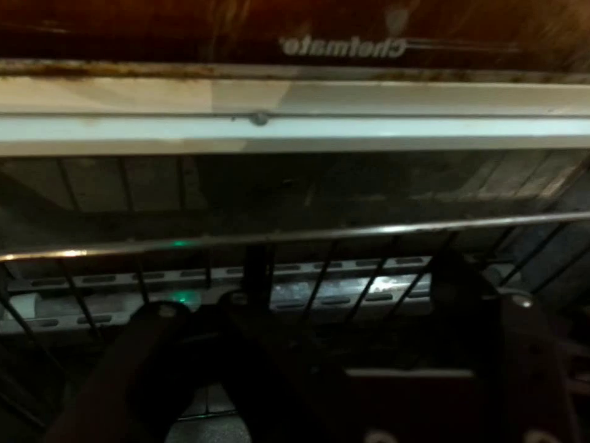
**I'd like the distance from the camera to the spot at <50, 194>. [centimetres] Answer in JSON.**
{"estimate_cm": 17.1}

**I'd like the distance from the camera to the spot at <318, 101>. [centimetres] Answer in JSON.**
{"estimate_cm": 15.1}

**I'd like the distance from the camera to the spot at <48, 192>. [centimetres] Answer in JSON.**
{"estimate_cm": 17.0}

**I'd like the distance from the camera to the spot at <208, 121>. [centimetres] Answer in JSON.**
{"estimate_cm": 14.8}

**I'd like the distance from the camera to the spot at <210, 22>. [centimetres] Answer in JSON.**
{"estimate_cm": 14.5}

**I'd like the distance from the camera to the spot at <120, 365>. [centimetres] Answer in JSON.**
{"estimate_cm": 9.3}

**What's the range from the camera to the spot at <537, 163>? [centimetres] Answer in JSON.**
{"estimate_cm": 21.2}

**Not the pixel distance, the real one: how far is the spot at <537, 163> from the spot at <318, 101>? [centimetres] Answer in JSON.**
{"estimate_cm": 12.0}

